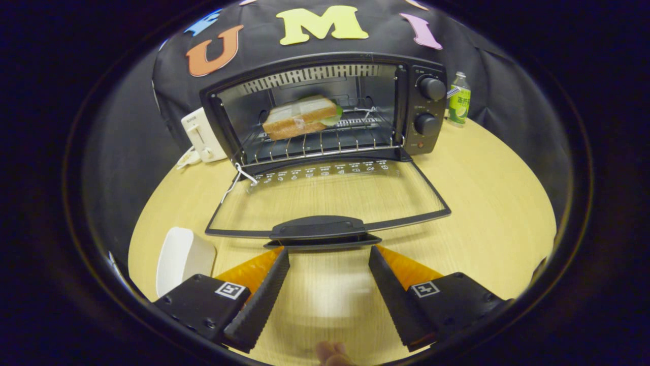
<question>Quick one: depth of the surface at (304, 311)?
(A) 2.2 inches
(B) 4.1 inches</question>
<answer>(B) 4.1 inches</answer>
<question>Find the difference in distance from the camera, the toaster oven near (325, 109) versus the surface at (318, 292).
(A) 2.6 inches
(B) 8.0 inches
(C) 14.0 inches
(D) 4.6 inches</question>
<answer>(A) 2.6 inches</answer>
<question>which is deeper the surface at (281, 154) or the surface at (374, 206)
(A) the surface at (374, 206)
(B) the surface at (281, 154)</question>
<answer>(B) the surface at (281, 154)</answer>
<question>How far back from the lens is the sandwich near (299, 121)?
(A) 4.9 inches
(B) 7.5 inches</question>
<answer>(B) 7.5 inches</answer>
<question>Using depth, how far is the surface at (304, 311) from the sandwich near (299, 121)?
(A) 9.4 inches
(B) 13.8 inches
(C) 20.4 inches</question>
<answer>(A) 9.4 inches</answer>
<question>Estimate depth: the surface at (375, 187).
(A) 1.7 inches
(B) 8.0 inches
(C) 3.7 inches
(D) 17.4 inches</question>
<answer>(B) 8.0 inches</answer>
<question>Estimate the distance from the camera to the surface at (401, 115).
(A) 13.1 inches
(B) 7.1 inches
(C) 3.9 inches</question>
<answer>(B) 7.1 inches</answer>
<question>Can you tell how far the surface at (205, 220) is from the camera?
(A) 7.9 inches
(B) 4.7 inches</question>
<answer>(A) 7.9 inches</answer>
